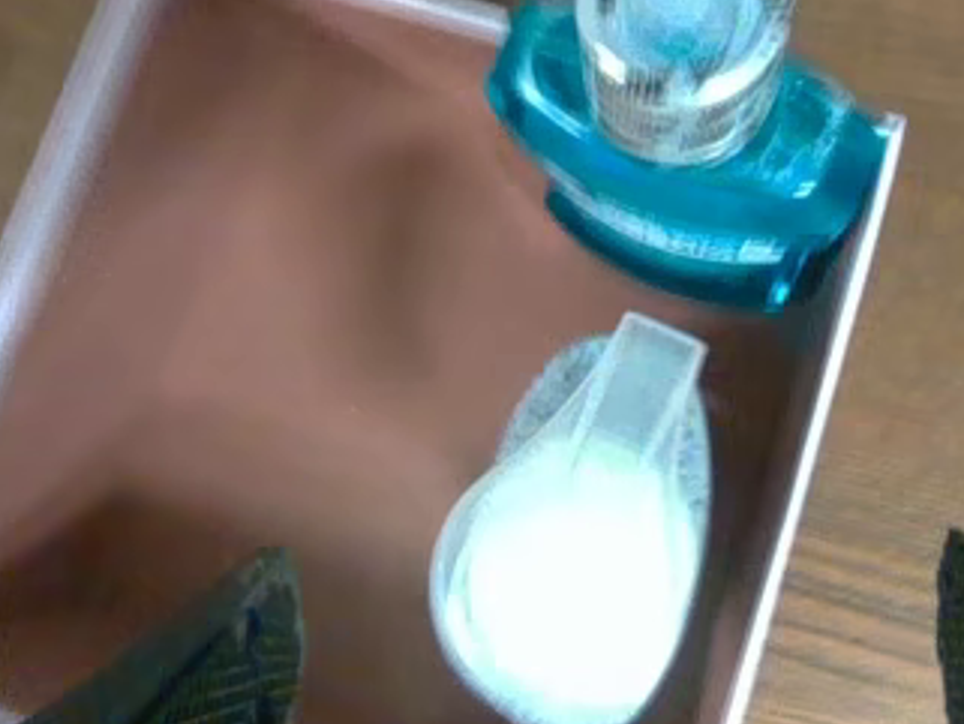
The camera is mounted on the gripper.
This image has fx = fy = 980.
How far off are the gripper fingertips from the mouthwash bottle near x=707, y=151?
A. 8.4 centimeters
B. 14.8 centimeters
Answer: A.
